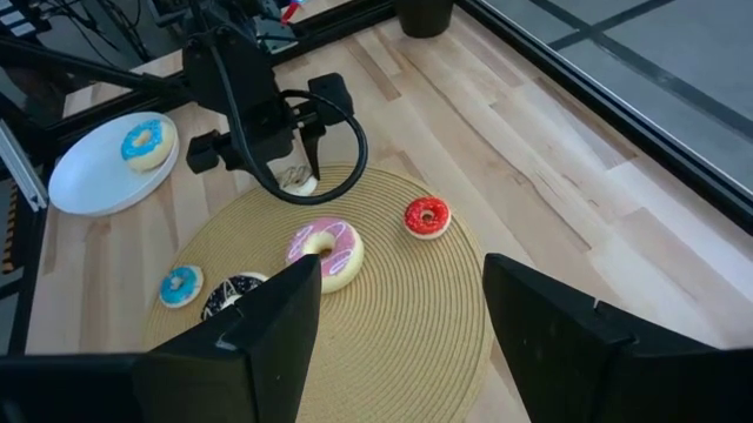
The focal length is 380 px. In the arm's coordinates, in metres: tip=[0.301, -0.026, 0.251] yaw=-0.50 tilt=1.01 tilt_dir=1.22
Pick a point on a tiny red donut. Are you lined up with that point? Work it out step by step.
Tiny red donut: pixel (427, 217)
Going straight down, the gripper lands at: (462, 413)
Offset right in the picture ≈ -0.012 m
Offset up in the picture ≈ 0.185 m
Picture right, in the arm's axes = (cos(yaw), sin(yaw)) = (cos(-0.50), sin(-0.50)) = (0.878, -0.479)
Picture up, in the arm's axes = (-sin(yaw), cos(yaw)) = (0.479, 0.878)
Move = offset right · picture right + offset up · picture up = -0.012 · (0.878, -0.479) + 0.185 · (0.479, 0.878) = (0.078, 0.168) m
Target = tip + move = (0.301, -0.026) + (0.078, 0.168) = (0.379, 0.142) m
Length of the move = √(0.078² + 0.168²) = 0.185 m
Lined up (within 0.02 m)? 0.185 ≥ 0.02, so no
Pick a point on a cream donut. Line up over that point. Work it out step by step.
Cream donut: pixel (327, 234)
Going straight down, the gripper lands at: (462, 413)
Offset right in the picture ≈ -0.117 m
Offset up in the picture ≈ 0.168 m
Picture right, in the arm's axes = (cos(yaw), sin(yaw)) = (cos(-0.50), sin(-0.50)) = (0.878, -0.479)
Picture up, in the arm's axes = (-sin(yaw), cos(yaw)) = (0.479, 0.878)
Move = offset right · picture right + offset up · picture up = -0.117 · (0.878, -0.479) + 0.168 · (0.479, 0.878) = (-0.022, 0.204) m
Target = tip + move = (0.301, -0.026) + (-0.022, 0.204) = (0.279, 0.178) m
Length of the move = √((-0.022)² + 0.204²) = 0.205 m
Lined up before moving (within 0.02 m)? 0.205 ≥ 0.02, so no
